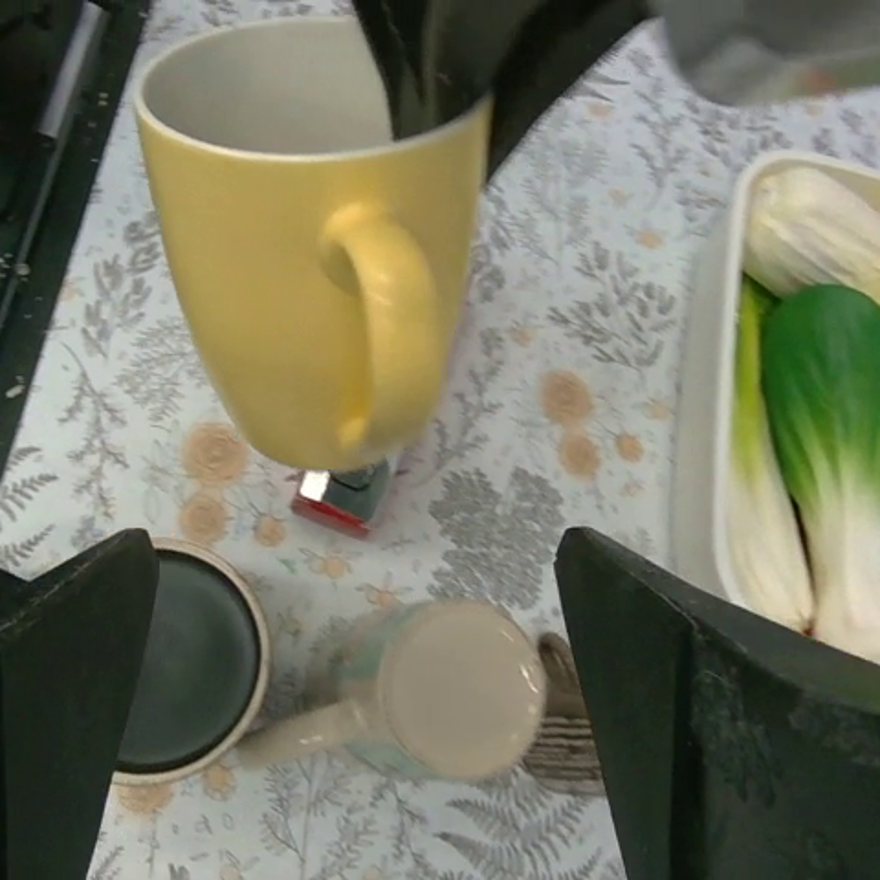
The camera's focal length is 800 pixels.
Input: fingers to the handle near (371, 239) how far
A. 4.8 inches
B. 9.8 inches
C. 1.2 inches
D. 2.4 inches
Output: D
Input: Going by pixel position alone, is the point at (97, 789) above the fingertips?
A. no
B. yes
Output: A
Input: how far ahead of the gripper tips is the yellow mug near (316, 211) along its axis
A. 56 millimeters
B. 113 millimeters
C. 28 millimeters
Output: A
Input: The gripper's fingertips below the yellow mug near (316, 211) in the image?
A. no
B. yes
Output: B
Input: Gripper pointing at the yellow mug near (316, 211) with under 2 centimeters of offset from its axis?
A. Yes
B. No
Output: B
